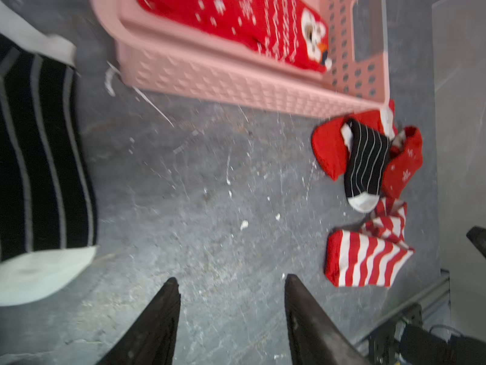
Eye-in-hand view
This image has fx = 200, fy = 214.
[request] If the end effector travels 0.28 m straight along where it's pointed, does it stop short of the striped Santa sock at pixel (369, 254)? Write 1 for yes and 0 for no.
[reply] 0
[request] Could you work out the full three-part move from my fingertips to the pink basket at pixel (172, 58) in meters? Round it. Leave out the unit. Use signs: + is right and down and forward.
[reply] [-0.04, -0.09, +0.08]
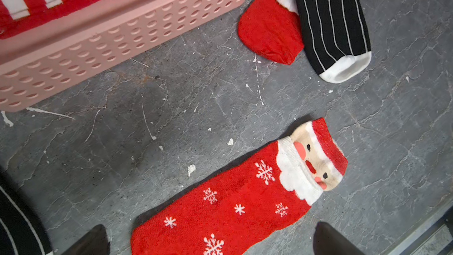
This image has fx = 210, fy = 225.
[request] If the end effector travels 0.05 m straight along where it's pointed, does it stop short of the red sock at pixel (191, 240)? Write 1 for yes and 0 for no.
[reply] 1
[request] Could you work out the full three-part move from my fingertips to the basket at pixel (25, 59) in meters? Round it. Leave out the unit. Count right and down and forward as positive.
[reply] [-0.12, -0.06, +0.07]
